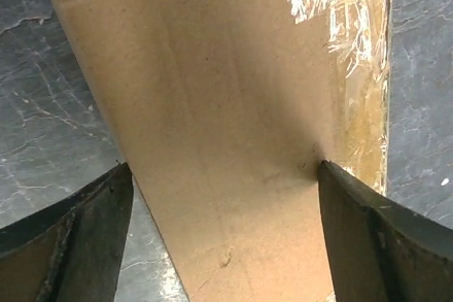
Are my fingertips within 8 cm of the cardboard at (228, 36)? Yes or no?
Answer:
Yes
